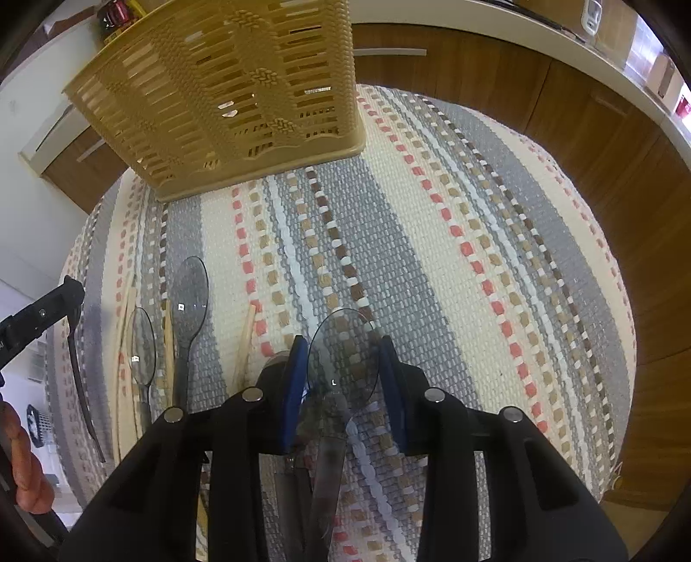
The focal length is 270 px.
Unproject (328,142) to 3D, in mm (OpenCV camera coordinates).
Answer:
(-11, -94, 163)

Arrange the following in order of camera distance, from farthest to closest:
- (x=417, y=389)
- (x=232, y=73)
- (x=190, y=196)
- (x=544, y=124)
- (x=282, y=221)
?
1. (x=544, y=124)
2. (x=190, y=196)
3. (x=282, y=221)
4. (x=232, y=73)
5. (x=417, y=389)

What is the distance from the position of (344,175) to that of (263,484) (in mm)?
197

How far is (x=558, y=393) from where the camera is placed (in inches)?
4.19

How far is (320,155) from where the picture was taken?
0.565 feet

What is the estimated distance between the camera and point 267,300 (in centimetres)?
14.4

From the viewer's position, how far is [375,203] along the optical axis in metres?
0.16

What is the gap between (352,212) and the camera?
158 millimetres

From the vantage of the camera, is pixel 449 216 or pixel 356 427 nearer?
pixel 356 427

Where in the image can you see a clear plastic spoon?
(343, 359)

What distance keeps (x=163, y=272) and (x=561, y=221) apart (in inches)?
11.50

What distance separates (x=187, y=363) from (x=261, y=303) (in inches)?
2.40

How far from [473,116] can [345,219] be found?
0.541 feet

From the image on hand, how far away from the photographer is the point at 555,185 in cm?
15.3

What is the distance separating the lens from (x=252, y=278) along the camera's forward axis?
150 millimetres

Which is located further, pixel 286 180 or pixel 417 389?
pixel 286 180

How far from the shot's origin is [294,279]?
5.77 inches

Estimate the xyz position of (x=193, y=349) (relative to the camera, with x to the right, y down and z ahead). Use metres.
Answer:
(-0.091, 0.041, 0.138)
